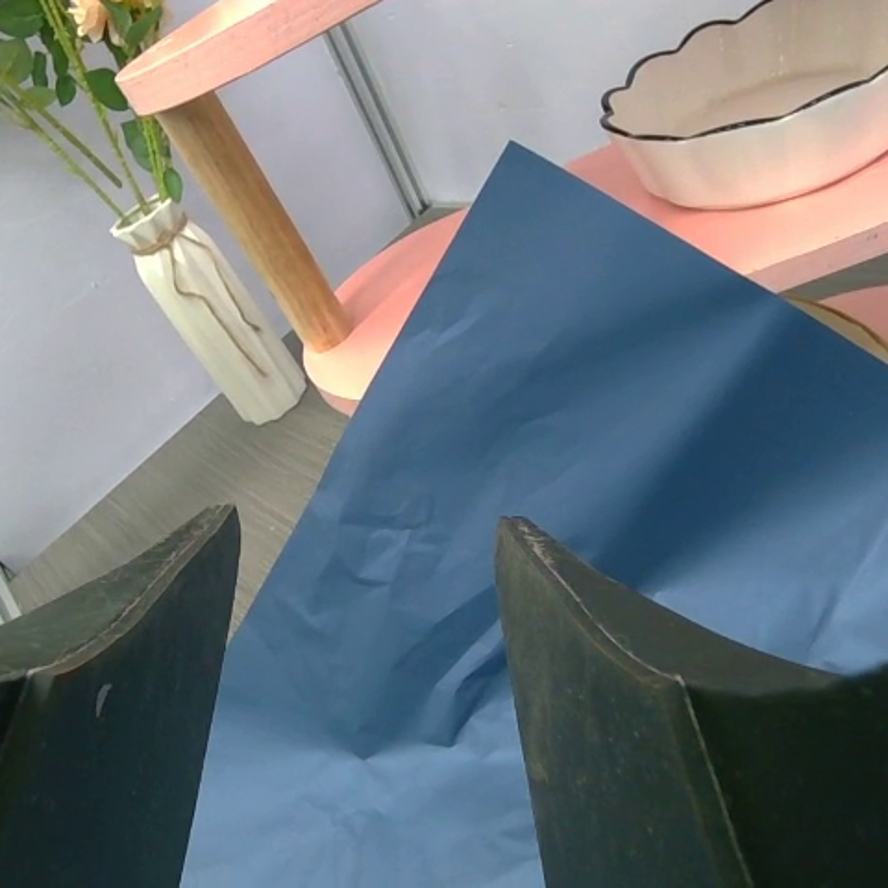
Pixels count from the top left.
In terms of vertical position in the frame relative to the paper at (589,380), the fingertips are further down.
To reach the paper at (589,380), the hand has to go right.
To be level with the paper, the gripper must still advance 14.4 cm.
